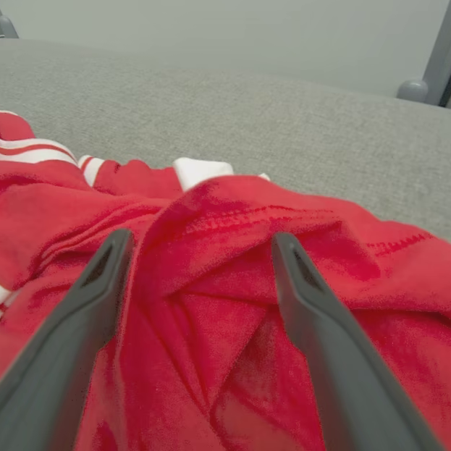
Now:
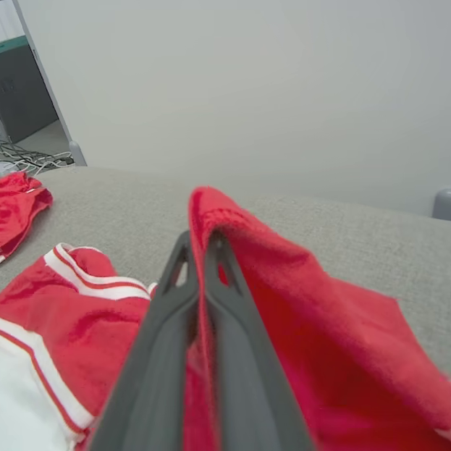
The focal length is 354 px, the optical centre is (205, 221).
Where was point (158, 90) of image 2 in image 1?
out of view
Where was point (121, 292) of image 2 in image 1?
[39, 155]
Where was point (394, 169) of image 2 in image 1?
[362, 57]
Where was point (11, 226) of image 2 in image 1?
out of view
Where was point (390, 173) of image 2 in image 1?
[358, 61]
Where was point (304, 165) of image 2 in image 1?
[268, 50]
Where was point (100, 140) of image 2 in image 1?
[35, 15]
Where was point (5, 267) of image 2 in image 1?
out of view
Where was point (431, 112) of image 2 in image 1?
out of view
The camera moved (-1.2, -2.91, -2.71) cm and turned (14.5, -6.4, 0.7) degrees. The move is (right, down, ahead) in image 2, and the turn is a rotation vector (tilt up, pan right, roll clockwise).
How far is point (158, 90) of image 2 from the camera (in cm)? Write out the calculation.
In image 1: out of view, so can't triangulate
Estimated depth ~ 75.5 cm
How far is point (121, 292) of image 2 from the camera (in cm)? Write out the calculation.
In image 1: (39, 155)
Lens distortion: small
Corrected for the turn = (39, 155) rotated by (-14.5, 6.4, -0.7) degrees = (87, 248)
Parallax in y = 248 - 292 = -44 px
Pixels from centre = 248 - 221 = 27 px
Depth = (focal length * move down - pixels from centre * move ahead) / parallax = (354 * (-2.91) - 27 * (-2.71)) / (-44) = (-1030.14 - (-73.17)) / (-44) = -956.97 / (-44) = 21.7 cm
